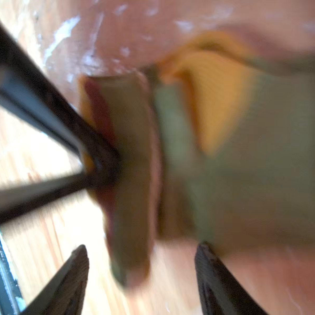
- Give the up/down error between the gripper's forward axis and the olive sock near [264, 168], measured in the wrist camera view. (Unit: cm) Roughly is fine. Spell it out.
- Four centimetres up.
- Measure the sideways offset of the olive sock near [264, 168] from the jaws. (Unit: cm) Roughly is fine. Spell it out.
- Seven centimetres to the right.
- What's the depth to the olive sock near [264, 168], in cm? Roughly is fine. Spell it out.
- Ten centimetres.
